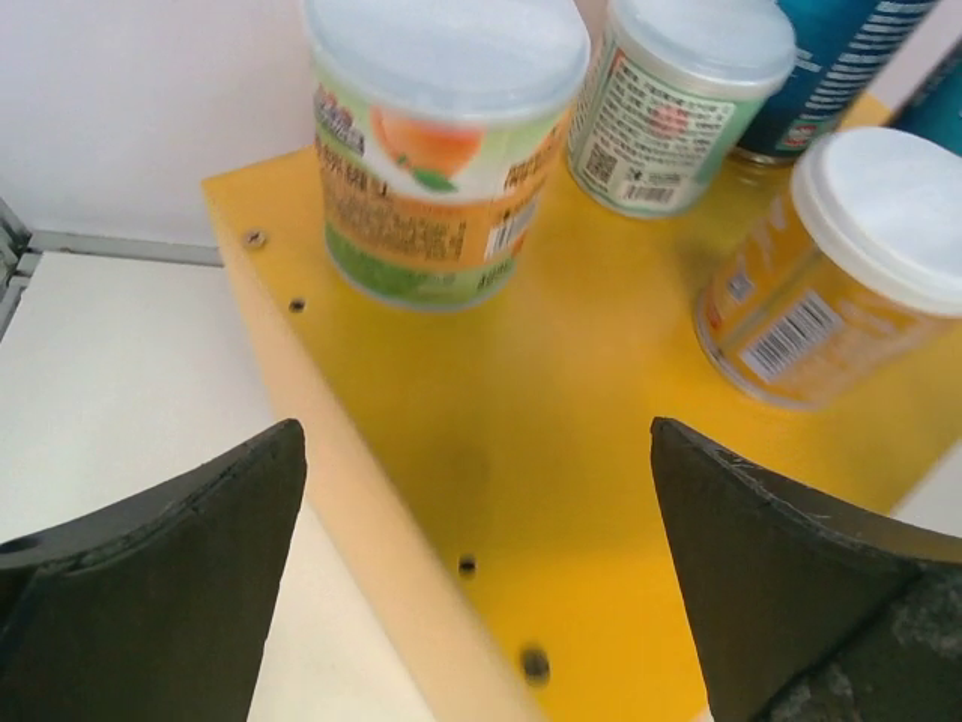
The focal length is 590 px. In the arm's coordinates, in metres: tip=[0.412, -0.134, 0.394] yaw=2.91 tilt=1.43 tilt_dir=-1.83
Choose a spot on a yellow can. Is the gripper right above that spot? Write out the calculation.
Yellow can: at (844, 279)
Going straight down, the gripper lands at: (458, 481)
Error right in the picture ≈ 0.100 m
Error up in the picture ≈ 0.043 m
Picture right, in the arm's axes = (cos(yaw), sin(yaw)) = (cos(2.91), sin(2.91)) = (-0.973, 0.230)
Picture up, in the arm's axes = (-sin(yaw), cos(yaw)) = (-0.230, -0.973)
Move = error right * picture right + error up * picture up = 0.100 * (-0.973, 0.230) + 0.043 * (-0.230, -0.973) = (-0.107, -0.019) m
New position = tip + move = (0.412, -0.134) + (-0.107, -0.019) = (0.305, -0.153) m
Length of the move = sqrt((-0.107)^2 + (-0.019)^2) = 0.109 m
Lined up (within 0.02 m)? 0.109 >= 0.02, so no
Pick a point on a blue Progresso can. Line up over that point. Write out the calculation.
Blue Progresso can: at (847, 38)
Going straight down, the gripper lands at: (458, 481)
Error right in the picture ≈ 0.138 m
Error up in the picture ≈ 0.162 m
Picture right, in the arm's axes = (cos(yaw), sin(yaw)) = (cos(2.91), sin(2.91)) = (-0.973, 0.230)
Picture up, in the arm's axes = (-sin(yaw), cos(yaw)) = (-0.230, -0.973)
Move = error right * picture right + error up * picture up = 0.138 * (-0.973, 0.230) + 0.162 * (-0.230, -0.973) = (-0.172, -0.126) m
New position = tip + move = (0.412, -0.134) + (-0.172, -0.126) = (0.240, -0.260) m
Length of the move = sqrt((-0.172)^2 + (-0.126)^2) = 0.213 m
Already lined up (within 0.02 m)? 0.213 >= 0.02, so no
